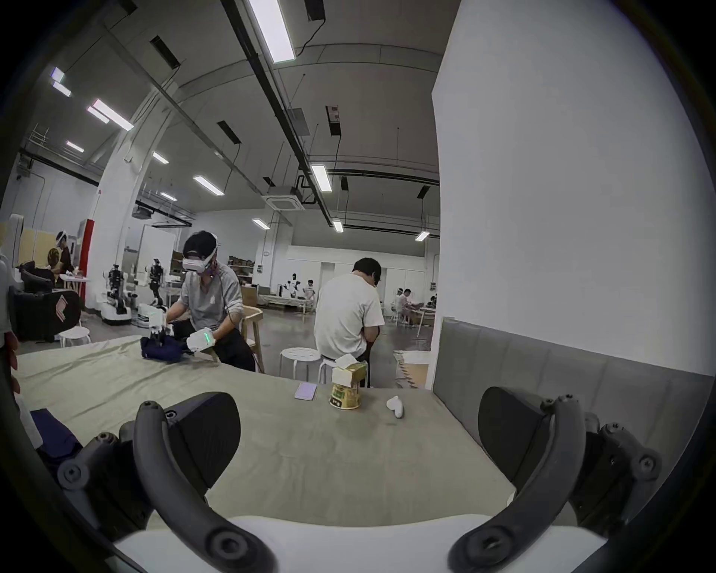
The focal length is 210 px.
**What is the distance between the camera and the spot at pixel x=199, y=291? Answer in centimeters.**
Roughly 112 cm from the viewpoint.

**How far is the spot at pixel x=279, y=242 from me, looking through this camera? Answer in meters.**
Approximately 8.76 m.

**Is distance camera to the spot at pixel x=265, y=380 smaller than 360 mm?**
No

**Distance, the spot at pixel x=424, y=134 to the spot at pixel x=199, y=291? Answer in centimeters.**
That's roughly 610 cm.

